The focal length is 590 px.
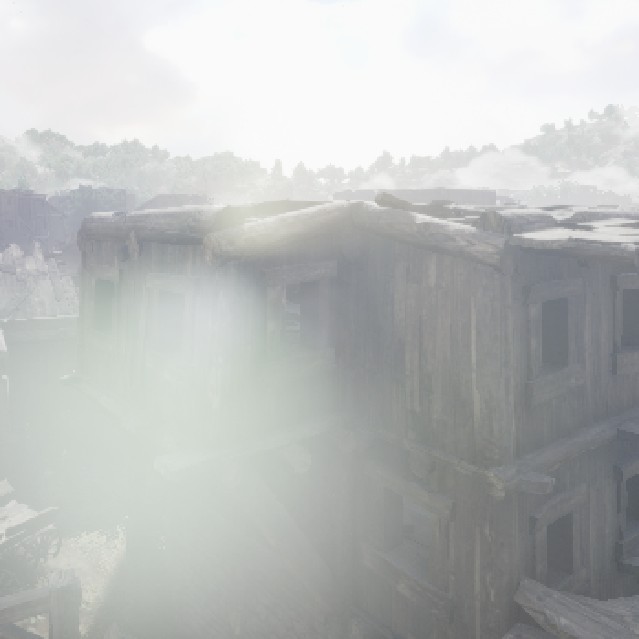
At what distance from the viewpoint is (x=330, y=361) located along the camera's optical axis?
8443mm

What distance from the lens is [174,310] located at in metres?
8.40

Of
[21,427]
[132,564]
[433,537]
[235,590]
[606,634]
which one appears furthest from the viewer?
[21,427]

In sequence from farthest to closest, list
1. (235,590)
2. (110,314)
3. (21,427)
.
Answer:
1. (21,427)
2. (235,590)
3. (110,314)

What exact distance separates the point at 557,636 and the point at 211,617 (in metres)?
7.01

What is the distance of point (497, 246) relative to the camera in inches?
278

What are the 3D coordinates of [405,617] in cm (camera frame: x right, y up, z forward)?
(105, -393, 855)

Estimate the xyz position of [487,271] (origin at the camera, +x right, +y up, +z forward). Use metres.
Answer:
(1.89, 0.59, 7.17)

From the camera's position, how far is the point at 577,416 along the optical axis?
862cm

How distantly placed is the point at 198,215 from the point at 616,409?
6.67m

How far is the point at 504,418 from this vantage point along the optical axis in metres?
7.29

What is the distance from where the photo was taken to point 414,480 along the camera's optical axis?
8.19 m

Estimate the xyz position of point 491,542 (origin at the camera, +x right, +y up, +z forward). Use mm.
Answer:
(1900, -2534, 7483)

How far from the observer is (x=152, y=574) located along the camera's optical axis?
14.4 m

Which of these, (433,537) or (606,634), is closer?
(606,634)

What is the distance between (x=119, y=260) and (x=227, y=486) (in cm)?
401

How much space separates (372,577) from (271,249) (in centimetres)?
485

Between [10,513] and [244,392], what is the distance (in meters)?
10.4

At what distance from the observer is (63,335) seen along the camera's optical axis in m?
19.6

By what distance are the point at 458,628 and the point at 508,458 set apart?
92.4 inches

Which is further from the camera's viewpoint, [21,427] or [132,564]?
[21,427]

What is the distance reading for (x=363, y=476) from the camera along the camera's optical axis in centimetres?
885
